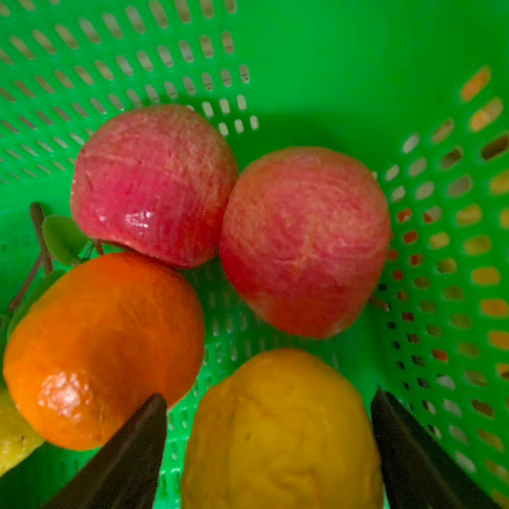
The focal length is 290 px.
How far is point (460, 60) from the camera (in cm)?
6.9
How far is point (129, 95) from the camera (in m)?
0.111
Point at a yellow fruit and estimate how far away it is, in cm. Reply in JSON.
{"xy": [280, 444], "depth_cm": 6.8}
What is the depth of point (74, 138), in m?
0.124
